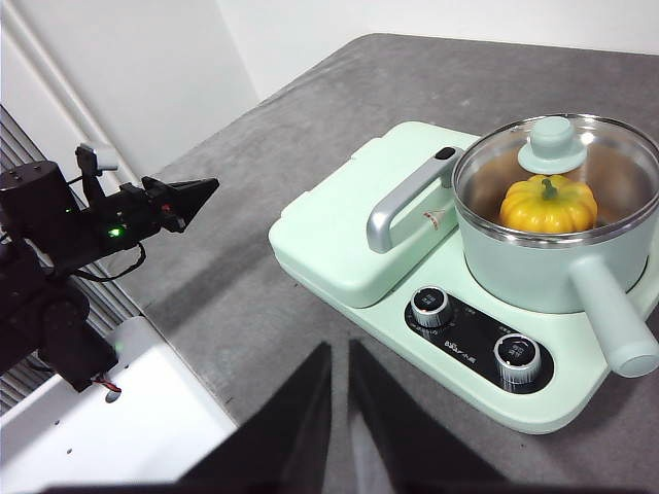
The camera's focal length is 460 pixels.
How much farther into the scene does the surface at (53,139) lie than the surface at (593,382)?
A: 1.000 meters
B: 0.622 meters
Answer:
A
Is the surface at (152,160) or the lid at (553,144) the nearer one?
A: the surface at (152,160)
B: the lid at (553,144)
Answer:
B
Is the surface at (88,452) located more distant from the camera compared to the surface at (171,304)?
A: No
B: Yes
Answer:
A
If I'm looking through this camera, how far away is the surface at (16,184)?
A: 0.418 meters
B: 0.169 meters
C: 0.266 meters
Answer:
A
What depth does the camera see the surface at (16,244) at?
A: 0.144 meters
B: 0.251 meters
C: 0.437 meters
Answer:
C
